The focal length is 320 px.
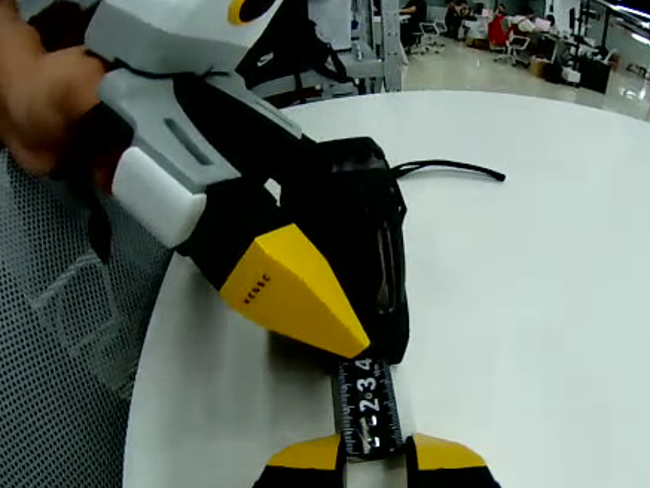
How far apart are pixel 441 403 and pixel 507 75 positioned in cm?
427.0

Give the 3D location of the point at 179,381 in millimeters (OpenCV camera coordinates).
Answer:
(-86, 73, 153)

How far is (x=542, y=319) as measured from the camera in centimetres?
13.8

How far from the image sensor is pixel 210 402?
0.141 m

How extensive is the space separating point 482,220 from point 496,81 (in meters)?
3.658

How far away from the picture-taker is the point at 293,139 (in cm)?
16.3

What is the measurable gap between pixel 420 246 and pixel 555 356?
0.106 m

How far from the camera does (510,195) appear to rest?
218mm

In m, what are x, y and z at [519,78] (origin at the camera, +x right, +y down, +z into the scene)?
(2.257, -2.191, 2.964)

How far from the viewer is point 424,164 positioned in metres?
0.255

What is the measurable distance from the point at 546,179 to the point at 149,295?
1.157ft

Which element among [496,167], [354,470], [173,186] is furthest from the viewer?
[496,167]

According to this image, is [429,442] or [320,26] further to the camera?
[320,26]

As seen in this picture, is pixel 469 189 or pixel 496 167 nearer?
pixel 469 189

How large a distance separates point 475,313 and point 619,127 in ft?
1.701

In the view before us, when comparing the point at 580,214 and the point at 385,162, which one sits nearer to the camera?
the point at 385,162

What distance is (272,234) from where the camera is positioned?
9.3cm

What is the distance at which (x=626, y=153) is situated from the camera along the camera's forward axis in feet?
0.871

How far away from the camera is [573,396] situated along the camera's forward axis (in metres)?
0.102

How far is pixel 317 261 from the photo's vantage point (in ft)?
0.330

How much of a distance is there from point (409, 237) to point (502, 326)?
84 millimetres

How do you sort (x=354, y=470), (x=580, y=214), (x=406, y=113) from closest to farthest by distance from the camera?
(x=354, y=470)
(x=580, y=214)
(x=406, y=113)

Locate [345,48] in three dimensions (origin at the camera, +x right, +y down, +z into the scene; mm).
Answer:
(44, -735, 1011)
